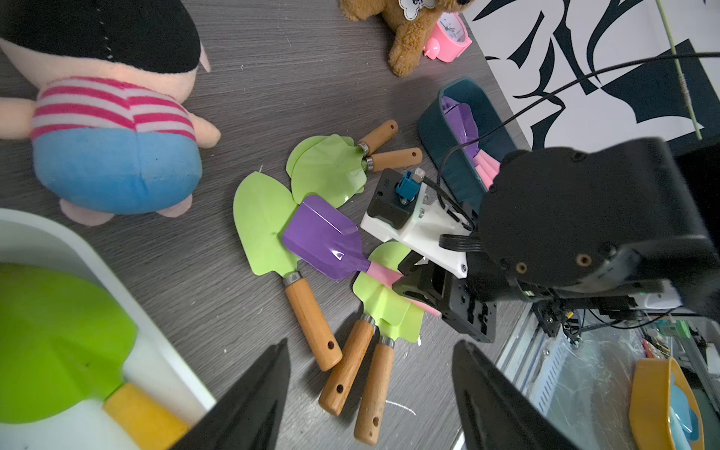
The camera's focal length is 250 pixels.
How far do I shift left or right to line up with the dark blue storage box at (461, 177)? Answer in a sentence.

To line the gripper up with the dark blue storage box, it needs to move 14.8 cm to the right.

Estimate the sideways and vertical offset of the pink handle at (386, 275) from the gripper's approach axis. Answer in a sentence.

The sideways and vertical offset from the gripper's axis to the pink handle at (386, 275) is 2.4 cm to the right and 10.7 cm down.

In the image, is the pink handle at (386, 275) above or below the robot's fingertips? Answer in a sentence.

In the image, the pink handle at (386, 275) is above the robot's fingertips.

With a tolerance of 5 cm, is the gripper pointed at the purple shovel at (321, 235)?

no

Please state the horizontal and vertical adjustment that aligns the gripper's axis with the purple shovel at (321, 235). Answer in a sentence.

The in-plane displacement from the gripper axis to the purple shovel at (321, 235) amounts to 4.9 cm to the left and 5.4 cm down.

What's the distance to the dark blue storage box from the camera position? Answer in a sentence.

In this image, the depth of the dark blue storage box is roughly 39.0 cm.

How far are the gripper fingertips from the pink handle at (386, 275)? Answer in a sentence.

The pink handle at (386, 275) lies roughly 20.7 cm from the fingertips.

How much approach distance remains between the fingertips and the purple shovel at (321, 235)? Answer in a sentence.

To be level with the purple shovel at (321, 235), the gripper must still advance 17.5 cm.

